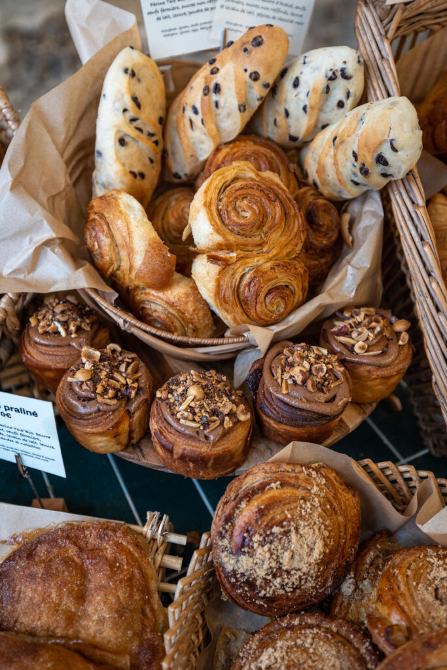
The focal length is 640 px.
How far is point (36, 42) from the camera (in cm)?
68.7
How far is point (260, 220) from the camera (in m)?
0.522
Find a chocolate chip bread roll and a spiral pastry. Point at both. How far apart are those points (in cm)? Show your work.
Chocolate chip bread roll: pixel (130, 127), depth ≈ 56.9 cm
Spiral pastry: pixel (248, 246), depth ≈ 52.6 cm
Offset in the image plane ≈ 15.1 cm
Depth offset = 56.9 - 52.6 = 4.3 cm
Total distance = sqrt(offset in the image plane^2 + depth offset^2) = sqrt(15.1^2 + 4.3^2) = 15.7 cm
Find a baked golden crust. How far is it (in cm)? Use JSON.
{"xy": [285, 536], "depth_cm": 42.6}
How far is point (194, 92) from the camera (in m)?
0.567
